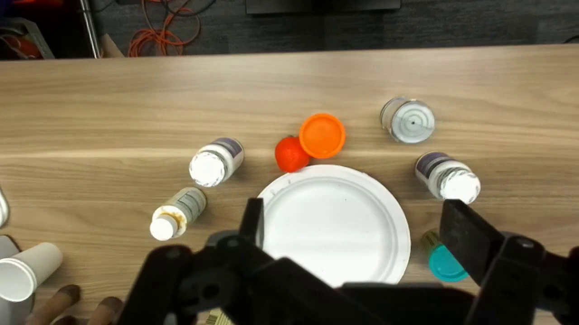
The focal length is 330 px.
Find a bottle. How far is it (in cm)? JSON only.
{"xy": [179, 211], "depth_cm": 37.8}
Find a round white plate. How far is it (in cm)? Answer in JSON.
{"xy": [336, 225], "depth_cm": 44.6}
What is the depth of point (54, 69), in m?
0.432
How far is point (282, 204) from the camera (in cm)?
44.0
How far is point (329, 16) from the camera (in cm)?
138.8
